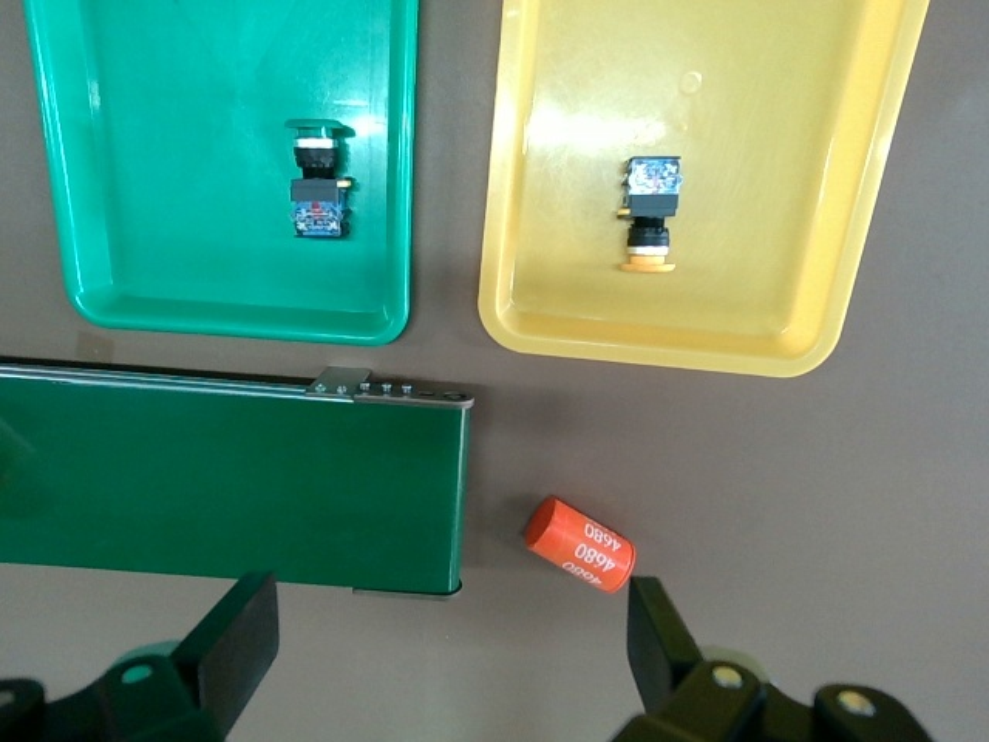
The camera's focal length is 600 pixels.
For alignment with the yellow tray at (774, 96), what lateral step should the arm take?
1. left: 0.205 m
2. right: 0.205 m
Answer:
2
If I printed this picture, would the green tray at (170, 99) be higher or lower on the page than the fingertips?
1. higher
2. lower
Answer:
1
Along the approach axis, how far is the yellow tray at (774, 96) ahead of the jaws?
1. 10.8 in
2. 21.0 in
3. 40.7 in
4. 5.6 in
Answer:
1
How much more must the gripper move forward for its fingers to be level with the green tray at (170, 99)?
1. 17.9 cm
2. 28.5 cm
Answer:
2
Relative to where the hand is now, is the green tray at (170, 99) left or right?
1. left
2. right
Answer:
1
